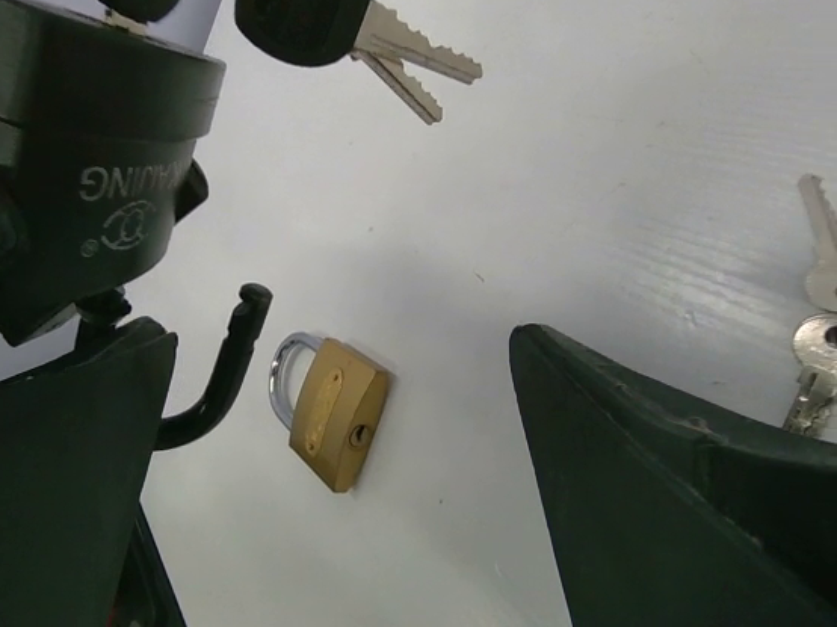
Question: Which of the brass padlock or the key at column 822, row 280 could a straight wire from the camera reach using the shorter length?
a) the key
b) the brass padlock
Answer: a

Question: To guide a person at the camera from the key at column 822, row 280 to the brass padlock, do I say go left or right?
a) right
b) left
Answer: b

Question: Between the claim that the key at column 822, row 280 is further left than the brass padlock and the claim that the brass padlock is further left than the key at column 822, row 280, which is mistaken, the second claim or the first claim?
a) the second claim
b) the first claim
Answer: b

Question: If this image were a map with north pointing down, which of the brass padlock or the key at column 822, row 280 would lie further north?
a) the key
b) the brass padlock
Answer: b

